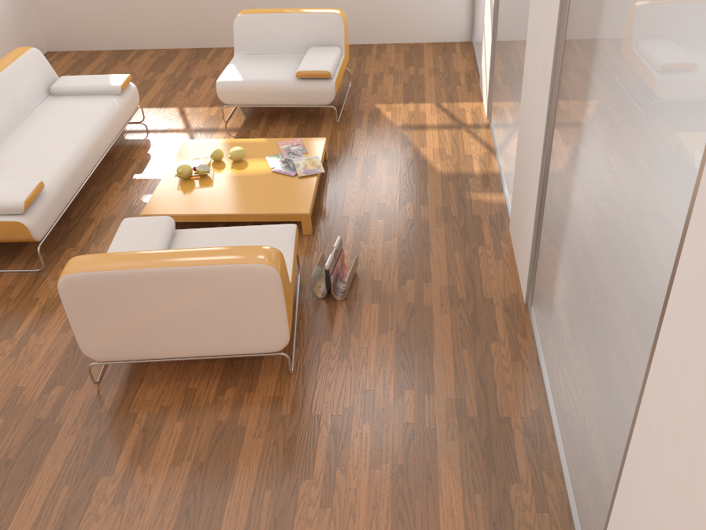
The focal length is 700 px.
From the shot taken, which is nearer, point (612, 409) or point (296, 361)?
point (612, 409)

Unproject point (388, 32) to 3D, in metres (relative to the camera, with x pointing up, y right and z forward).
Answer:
(2.26, 0.35, 6.78)

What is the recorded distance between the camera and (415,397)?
9.97 ft

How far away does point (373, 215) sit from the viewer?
4272 mm

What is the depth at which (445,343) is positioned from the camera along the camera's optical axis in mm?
3304

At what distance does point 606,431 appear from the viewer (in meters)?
2.08

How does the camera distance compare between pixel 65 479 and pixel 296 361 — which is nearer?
pixel 65 479

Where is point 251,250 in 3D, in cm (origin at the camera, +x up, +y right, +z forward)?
(6, -41, 285)

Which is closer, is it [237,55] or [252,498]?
[252,498]

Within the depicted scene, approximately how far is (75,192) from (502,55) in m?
2.84

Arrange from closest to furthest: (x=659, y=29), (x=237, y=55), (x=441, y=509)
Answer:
(x=659, y=29), (x=441, y=509), (x=237, y=55)

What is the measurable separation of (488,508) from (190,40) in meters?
5.81

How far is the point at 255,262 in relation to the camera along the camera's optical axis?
110 inches

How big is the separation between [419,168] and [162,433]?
8.43ft

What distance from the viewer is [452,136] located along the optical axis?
5.10m

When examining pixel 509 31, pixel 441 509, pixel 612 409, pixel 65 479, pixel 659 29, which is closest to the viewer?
pixel 659 29

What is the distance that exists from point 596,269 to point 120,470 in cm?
198

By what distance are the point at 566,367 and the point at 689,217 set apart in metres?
1.31

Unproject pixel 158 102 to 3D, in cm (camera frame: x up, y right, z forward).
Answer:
(136, -163, 590)

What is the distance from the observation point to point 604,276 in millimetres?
2106

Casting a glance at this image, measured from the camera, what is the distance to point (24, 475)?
111 inches

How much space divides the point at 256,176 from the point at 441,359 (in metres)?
1.88

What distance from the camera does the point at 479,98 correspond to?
18.5ft
